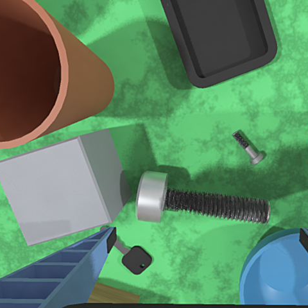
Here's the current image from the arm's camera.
how far should the hand go to the side and up or down to be in front of the tray at x=220, y=38
Options: right: 1.2 cm; up: 11.6 cm | right: 1.2 cm; down: 11.6 cm
right: 1.2 cm; up: 11.6 cm
what sideways move puts the gripper in line with the key at x=132, y=256?
Options: left: 5.9 cm | right: 5.9 cm
left: 5.9 cm
gripper cam: up or down to line up with the bowl at x=283, y=273?
Options: up | down
down
Find: distance between gripper tips and the block at x=65, y=186.
Options: 9.1 cm | 19.2 cm
9.1 cm
What advance is still needed to bring the fingertips level with the tray at x=220, y=38?
Options: 13.8 cm | 4.5 cm | 24.2 cm | 7.9 cm
7.9 cm
Using the camera on my hand, how far up or down is the key at x=132, y=256 from where I point?
Options: down: 6.1 cm | up: 6.1 cm
down: 6.1 cm
Looking at this frame, should the TCP go left to align with the bowl at x=283, y=273?
Options: No | Yes
No
